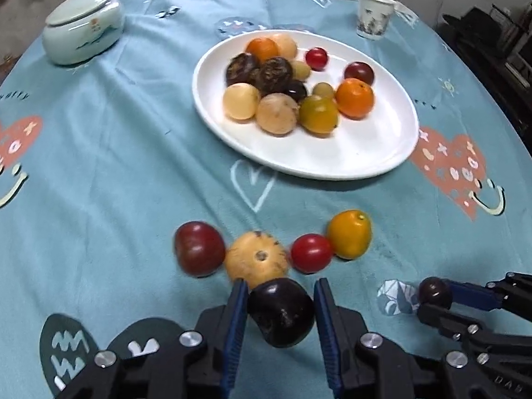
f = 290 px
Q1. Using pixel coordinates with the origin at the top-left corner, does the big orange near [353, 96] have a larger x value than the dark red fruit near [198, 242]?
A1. yes

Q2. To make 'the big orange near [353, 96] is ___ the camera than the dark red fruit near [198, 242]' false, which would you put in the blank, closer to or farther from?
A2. closer to

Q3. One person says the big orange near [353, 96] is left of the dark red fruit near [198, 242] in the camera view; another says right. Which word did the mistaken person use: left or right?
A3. left

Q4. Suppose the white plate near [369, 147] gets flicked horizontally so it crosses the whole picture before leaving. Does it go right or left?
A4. left

